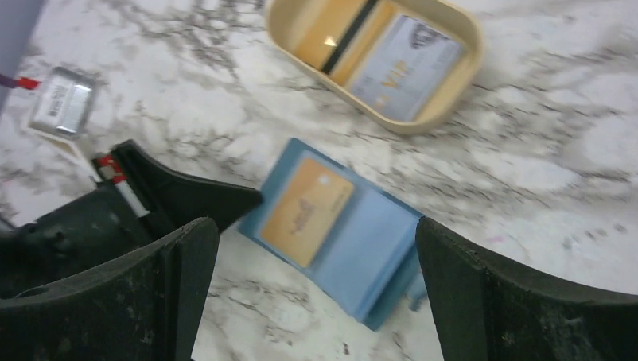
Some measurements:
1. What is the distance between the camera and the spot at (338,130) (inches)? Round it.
13 inches
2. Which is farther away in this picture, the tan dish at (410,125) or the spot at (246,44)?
The spot at (246,44)
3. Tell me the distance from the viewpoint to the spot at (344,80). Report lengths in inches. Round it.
12 inches
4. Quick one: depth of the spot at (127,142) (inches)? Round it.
10 inches
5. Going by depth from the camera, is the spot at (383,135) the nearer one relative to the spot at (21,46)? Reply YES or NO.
YES
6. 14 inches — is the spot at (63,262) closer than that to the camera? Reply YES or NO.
YES
